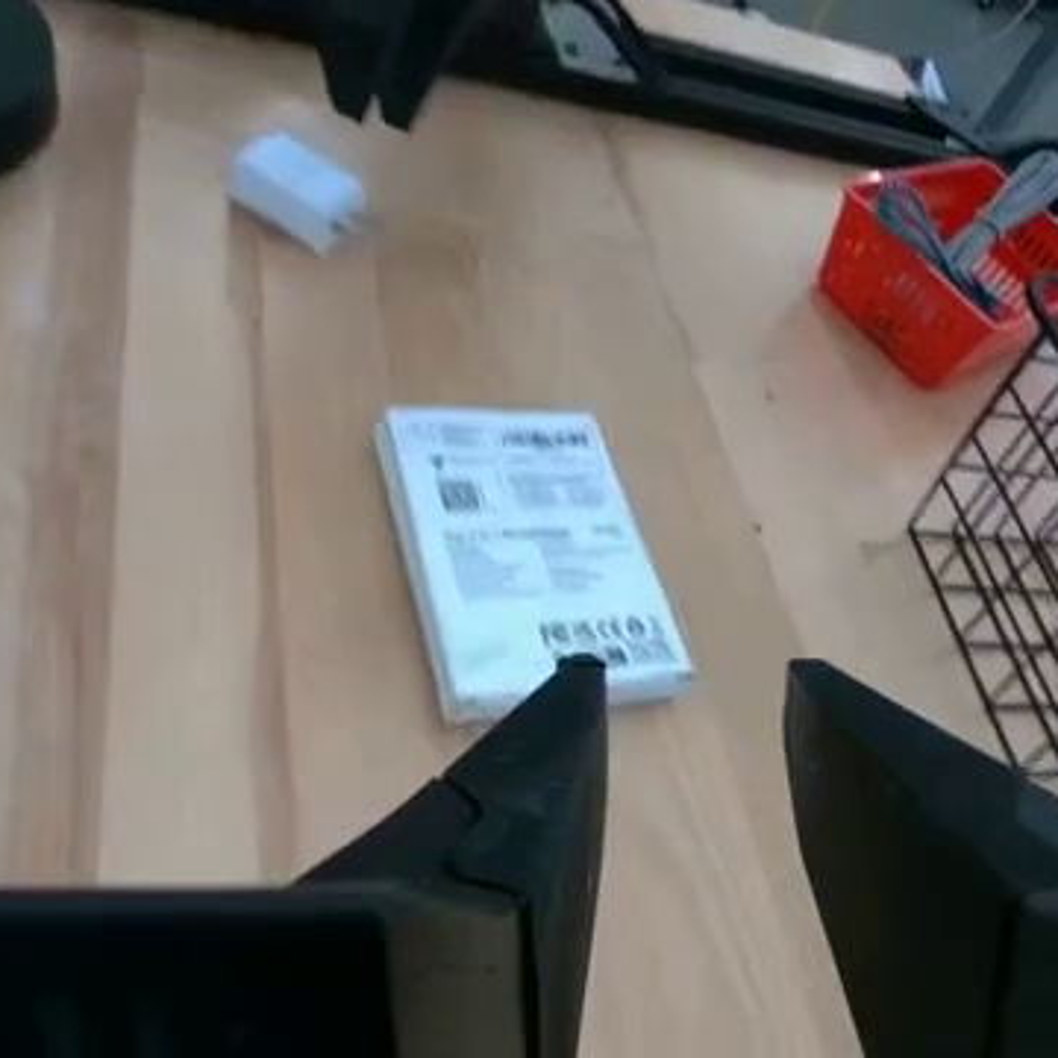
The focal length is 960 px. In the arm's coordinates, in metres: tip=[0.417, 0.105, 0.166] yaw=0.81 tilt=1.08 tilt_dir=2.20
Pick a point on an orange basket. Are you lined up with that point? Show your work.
Orange basket: pixel (906, 307)
Spot straight below the gripper: (417, 1035)
Error right in the picture ≈ 0.202 m
Error up in the picture ≈ 0.342 m
Picture right, in the arm's axes = (cos(yaw), sin(yaw)) = (cos(0.81), sin(0.81)) = (0.689, 0.724)
Picture up, in the arm's axes = (-sin(yaw), cos(yaw)) = (-0.724, 0.689)
Move = error right × picture right + error up × picture up = 0.202 × (0.689, 0.724) + 0.342 × (-0.724, 0.689) = (-0.108, 0.382) m
Target = tip + move = (0.417, 0.105) + (-0.108, 0.382) = (0.309, 0.487) m
Length of the move = √((-0.108)² + 0.382²) = 0.397 m
Lined up (within 0.02 m)? 0.397 ≥ 0.02, so no
